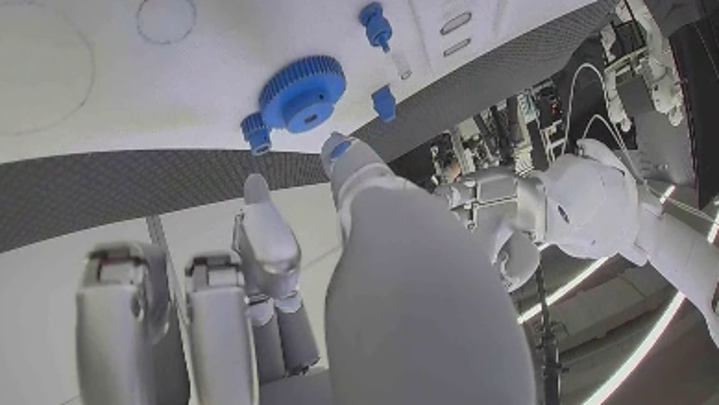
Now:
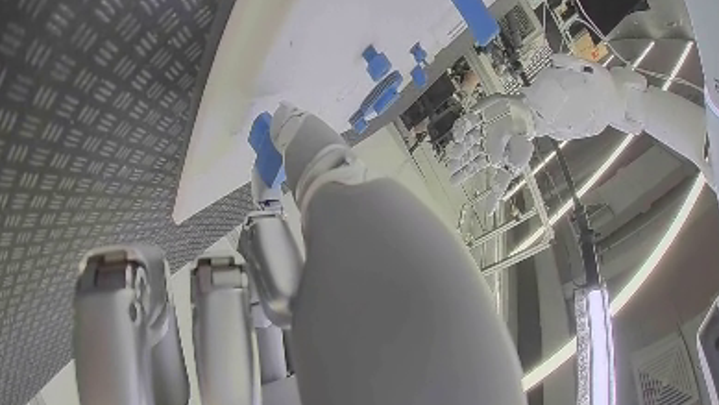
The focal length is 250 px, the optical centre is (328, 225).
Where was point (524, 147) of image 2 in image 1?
[529, 252]
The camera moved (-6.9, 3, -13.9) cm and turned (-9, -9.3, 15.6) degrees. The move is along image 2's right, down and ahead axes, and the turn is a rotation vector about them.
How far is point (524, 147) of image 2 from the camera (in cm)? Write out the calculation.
In image 1: (529, 252)
Lens distortion: too large to triangulate
Depth ≈ 31.4 cm
